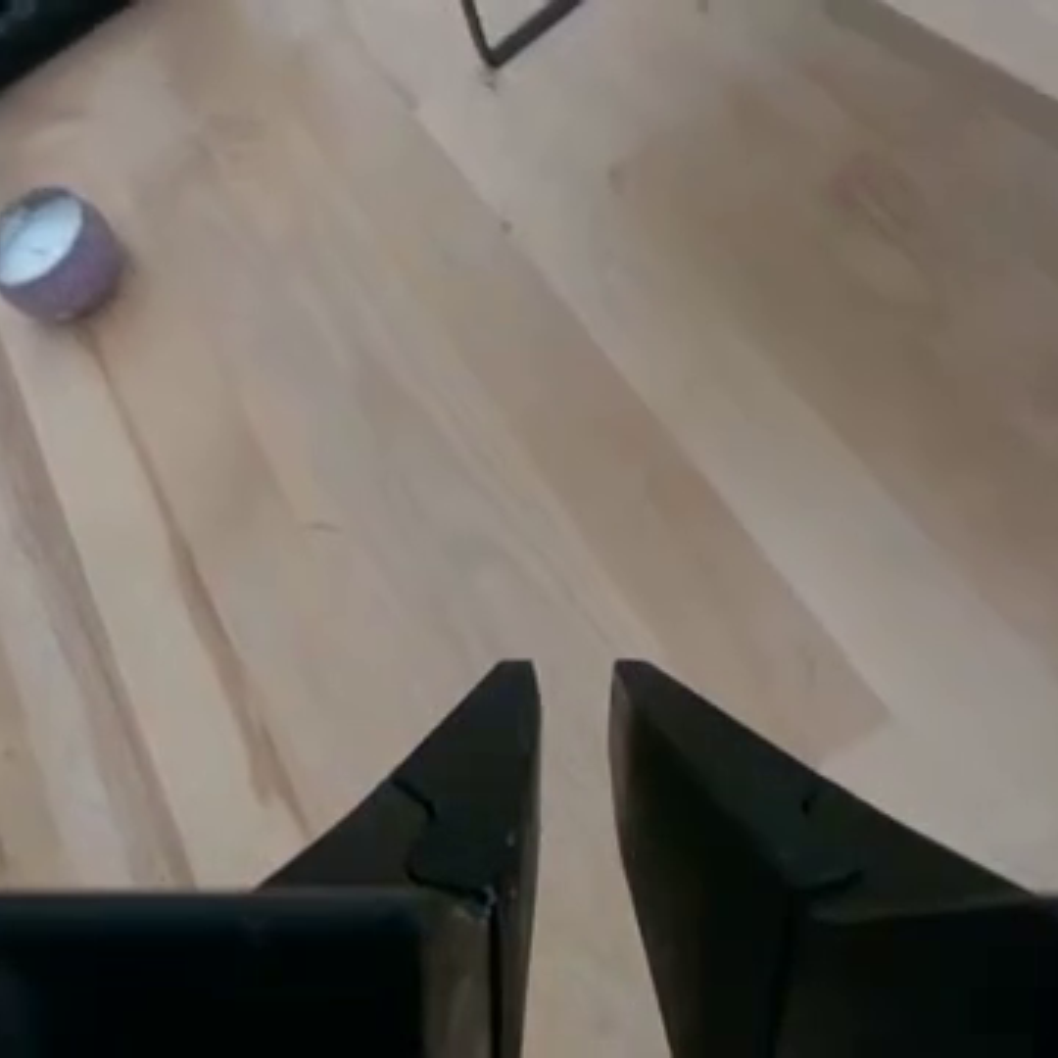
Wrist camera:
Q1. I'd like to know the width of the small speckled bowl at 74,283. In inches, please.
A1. About 2.6 inches

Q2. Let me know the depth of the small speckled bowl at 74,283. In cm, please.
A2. About 44.9 centimetres

